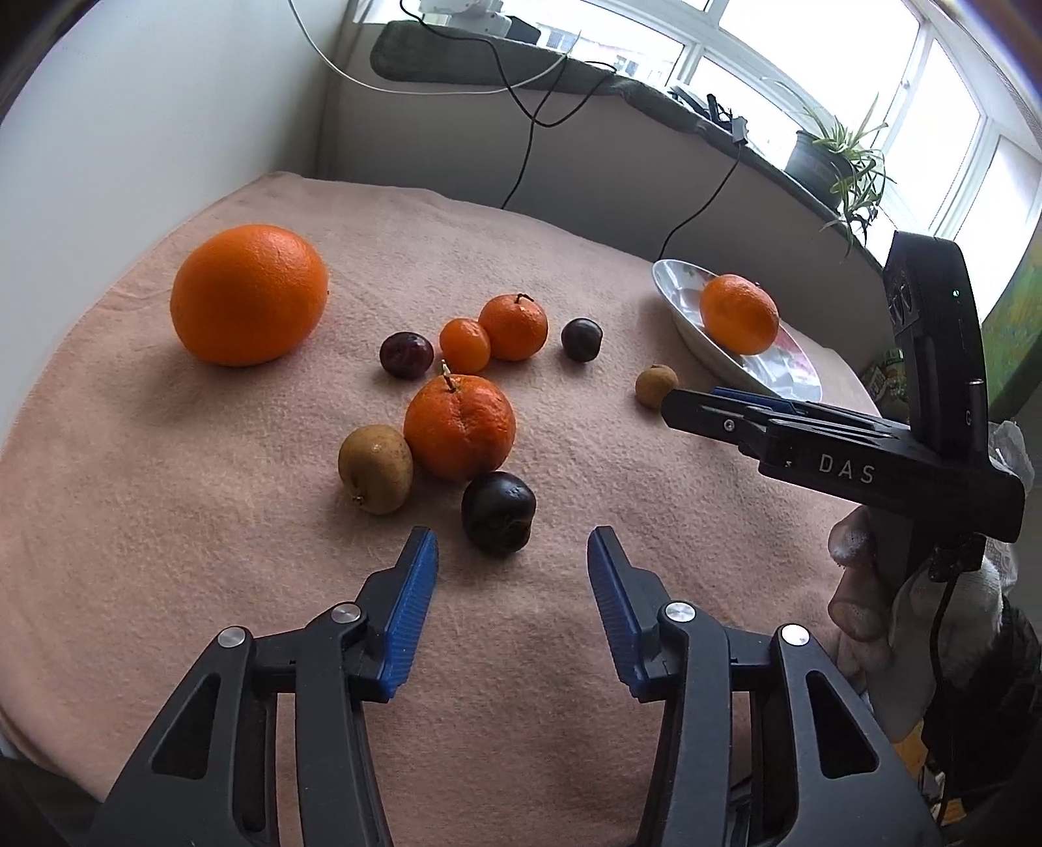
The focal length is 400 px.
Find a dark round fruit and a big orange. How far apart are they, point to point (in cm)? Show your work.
Dark round fruit: at (497, 510), depth ≈ 12.6 cm
Big orange: at (247, 295), depth ≈ 12.6 cm
Difference in the image plane ≈ 12.7 cm
Depth difference = 12.6 - 12.6 = 0.0 cm
Distance = √(difference in the image plane² + depth difference²) = √(12.7² + 0.0²) = 12.7 cm
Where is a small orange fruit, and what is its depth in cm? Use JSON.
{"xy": [740, 313], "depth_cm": 26.4}
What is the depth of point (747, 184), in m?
0.423
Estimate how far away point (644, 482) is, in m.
0.181
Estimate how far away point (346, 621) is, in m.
0.072
